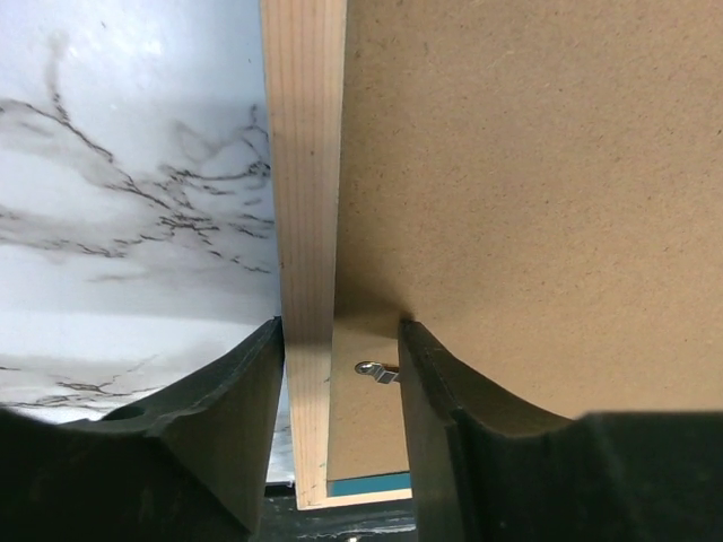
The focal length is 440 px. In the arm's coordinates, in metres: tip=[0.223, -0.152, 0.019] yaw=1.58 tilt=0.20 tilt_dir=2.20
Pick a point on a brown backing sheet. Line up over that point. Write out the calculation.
Brown backing sheet: at (531, 208)
Where the gripper would land: (344, 327)
Offset right in the image ≈ 0.055 m
Offset up in the image ≈ 0.043 m
Image right, in the arm's axes = (cos(yaw), sin(yaw)) = (cos(1.58), sin(1.58)) = (-0.009, 1.000)
Image up, in the arm's axes = (-sin(yaw), cos(yaw)) = (-1.000, -0.009)
Move = offset right · image right + offset up · image up = 0.055 · (-0.009, 1.000) + 0.043 · (-1.000, -0.009) = (-0.043, 0.055) m
New position = tip + move = (0.223, -0.152) + (-0.043, 0.055) = (0.180, -0.097) m
Length of the move = √((-0.043)² + 0.055²) = 0.070 m
Lined up before the move (within 0.02 m)? 0.070 ≥ 0.02, so no
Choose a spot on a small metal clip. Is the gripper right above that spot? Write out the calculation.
Small metal clip: at (385, 375)
Where the gripper would land: (344, 327)
Offset right in the image ≈ 0.015 m
Offset up in the image ≈ -0.030 m
Image right, in the arm's axes = (cos(yaw), sin(yaw)) = (cos(1.58), sin(1.58)) = (-0.009, 1.000)
Image up, in the arm's axes = (-sin(yaw), cos(yaw)) = (-1.000, -0.009)
Move = offset right · image right + offset up · image up = 0.015 · (-0.009, 1.000) + (-0.030) · (-1.000, -0.009) = (0.030, 0.015) m
New position = tip + move = (0.223, -0.152) + (0.030, 0.015) = (0.253, -0.137) m
Length of the move = √(0.030² + 0.015²) = 0.034 m
Lined up (within 0.02 m)? 0.034 ≥ 0.02, so no
